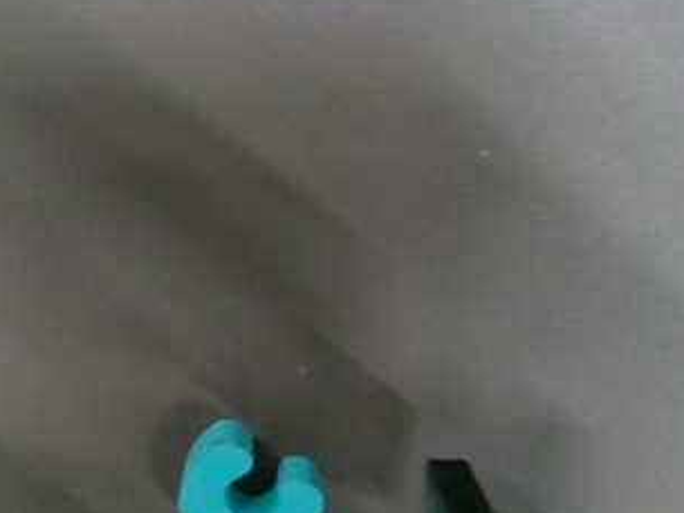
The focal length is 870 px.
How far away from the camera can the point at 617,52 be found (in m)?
0.138

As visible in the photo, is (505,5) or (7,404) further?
(7,404)

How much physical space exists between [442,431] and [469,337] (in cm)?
1.9

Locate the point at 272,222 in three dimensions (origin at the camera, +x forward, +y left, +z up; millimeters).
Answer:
(146, 12, 6)

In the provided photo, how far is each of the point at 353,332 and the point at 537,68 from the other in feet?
0.176

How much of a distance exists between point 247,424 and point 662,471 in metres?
0.074

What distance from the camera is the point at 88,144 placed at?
0.458 ft

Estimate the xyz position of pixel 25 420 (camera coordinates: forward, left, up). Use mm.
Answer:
(157, 58, -30)

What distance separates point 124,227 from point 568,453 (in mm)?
88

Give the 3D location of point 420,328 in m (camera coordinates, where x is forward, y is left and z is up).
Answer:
(0.154, -0.013, -0.012)

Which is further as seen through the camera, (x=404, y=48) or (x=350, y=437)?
(x=350, y=437)

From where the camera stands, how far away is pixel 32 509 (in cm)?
16.4

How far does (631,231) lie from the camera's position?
0.487 ft

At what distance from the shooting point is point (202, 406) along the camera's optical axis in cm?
15.8

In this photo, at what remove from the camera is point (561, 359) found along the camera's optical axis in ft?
0.514

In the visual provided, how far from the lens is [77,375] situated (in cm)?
15.4

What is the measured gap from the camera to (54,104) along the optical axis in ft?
0.449

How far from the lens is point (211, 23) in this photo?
0.133 metres

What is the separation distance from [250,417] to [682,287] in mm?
77

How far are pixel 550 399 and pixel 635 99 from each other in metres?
0.054

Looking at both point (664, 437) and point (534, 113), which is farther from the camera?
point (664, 437)
